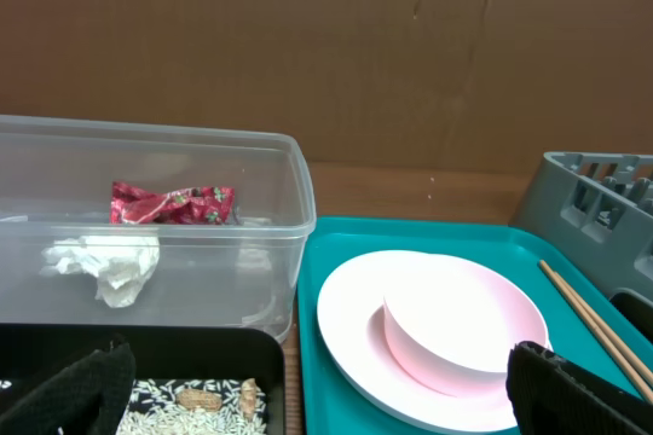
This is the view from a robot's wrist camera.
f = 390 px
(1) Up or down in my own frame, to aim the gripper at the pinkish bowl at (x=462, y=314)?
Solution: down
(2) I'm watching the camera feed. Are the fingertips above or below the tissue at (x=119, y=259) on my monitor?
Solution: below
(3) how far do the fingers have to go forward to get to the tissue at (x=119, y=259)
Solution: roughly 13.7 cm
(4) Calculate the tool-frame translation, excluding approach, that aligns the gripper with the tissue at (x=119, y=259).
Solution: left by 12.7 cm; down by 5.8 cm
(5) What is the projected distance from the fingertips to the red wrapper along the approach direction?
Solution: roughly 26.8 cm
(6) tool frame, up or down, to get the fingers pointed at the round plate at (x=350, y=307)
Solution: down
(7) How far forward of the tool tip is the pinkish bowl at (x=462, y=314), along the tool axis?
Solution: roughly 19.9 cm
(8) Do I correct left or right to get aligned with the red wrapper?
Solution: left
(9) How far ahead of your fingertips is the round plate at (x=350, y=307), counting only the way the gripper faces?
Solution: roughly 19.0 cm
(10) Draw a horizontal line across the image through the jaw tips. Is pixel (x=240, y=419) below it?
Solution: yes
